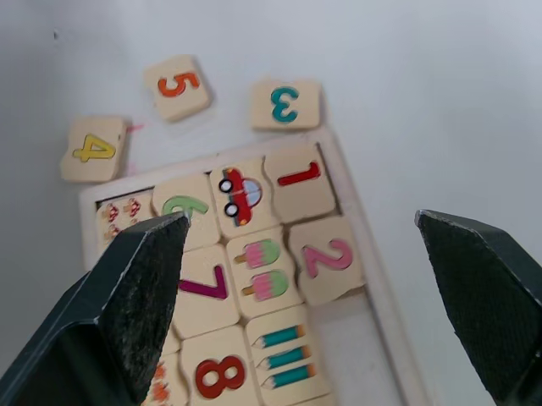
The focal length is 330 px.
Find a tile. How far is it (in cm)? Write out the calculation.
Position in the image: (323, 244)
Endpoints: (317, 221), (335, 298)
Size in pixels = √((335 - 317)² + (298 - 221)²) = 79 px
Real size ≈ 3.4 cm
Distance from the camera = focal length · real size / size in pixels = 330 · 3.4 / 79 = 14.2 cm
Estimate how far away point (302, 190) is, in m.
0.15
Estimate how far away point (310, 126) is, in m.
0.16
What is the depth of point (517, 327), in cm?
6.3
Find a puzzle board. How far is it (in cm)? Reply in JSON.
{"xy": [249, 275], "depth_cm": 14.4}
